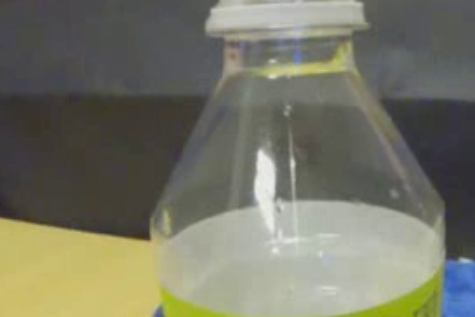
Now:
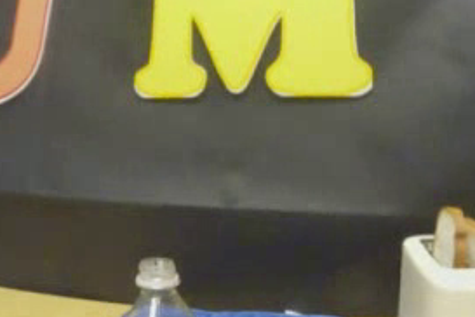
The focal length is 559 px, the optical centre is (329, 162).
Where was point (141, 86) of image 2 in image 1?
out of view
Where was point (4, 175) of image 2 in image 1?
[65, 74]
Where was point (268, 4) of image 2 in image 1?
out of view
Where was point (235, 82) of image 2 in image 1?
out of view
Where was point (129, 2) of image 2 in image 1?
out of view
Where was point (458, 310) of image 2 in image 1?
out of view
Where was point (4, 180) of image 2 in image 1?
[65, 81]
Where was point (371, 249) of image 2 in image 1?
out of view
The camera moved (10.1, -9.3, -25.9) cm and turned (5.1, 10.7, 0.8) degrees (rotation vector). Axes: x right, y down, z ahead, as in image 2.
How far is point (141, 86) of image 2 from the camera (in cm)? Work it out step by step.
Match in image 1: out of view, so can't triangulate
Depth by eye ≈ 82.8 cm
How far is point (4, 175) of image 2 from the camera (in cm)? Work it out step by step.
Match in image 1: (65, 74)
Lens distortion: too large to triangulate
Depth by eye ≈ 86.0 cm
